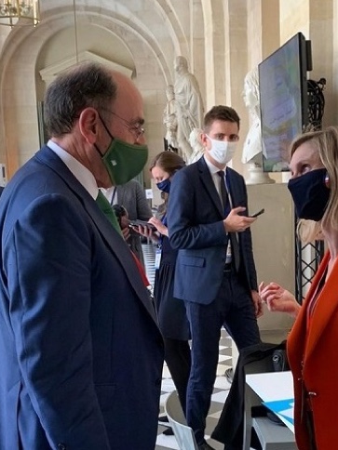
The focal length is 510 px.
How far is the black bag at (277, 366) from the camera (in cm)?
236.3
